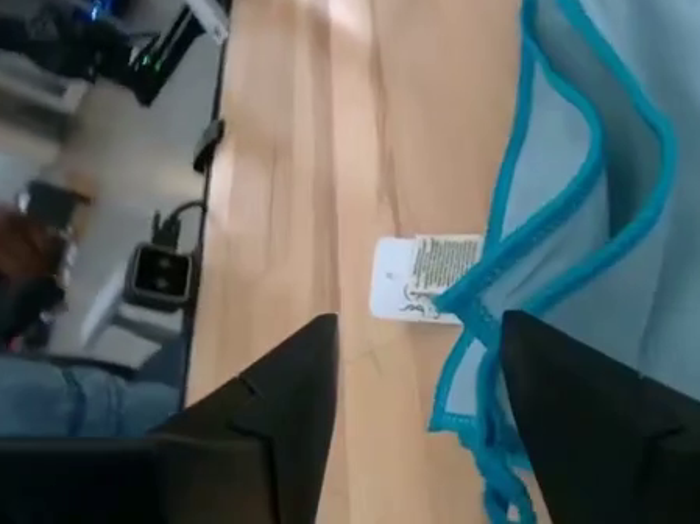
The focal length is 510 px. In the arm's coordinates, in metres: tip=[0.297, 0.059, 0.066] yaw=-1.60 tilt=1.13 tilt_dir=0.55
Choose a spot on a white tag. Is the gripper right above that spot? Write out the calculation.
White tag: pixel (421, 264)
Going straight down, the gripper lands at: (593, 387)
Offset right in the image ≈ -0.065 m
Offset up in the image ≈ 0.065 m
Image right, in the arm's axes = (cos(yaw), sin(yaw)) = (cos(-1.60), sin(-1.60)) = (-0.029, -1.000)
Image up, in the arm's axes = (-sin(yaw), cos(yaw)) = (1.000, -0.029)
Move = offset right × image right + offset up × image up = -0.065 × (-0.029, -1.000) + 0.065 × (1.000, -0.029) = (0.067, 0.063) m
Goal = tip + move = (0.297, 0.059) + (0.067, 0.063) = (0.364, 0.122) m
Distance to move = √(0.067² + 0.063²) = 0.092 m
Lined up (within 0.02 m)? 0.092 ≥ 0.02, so no
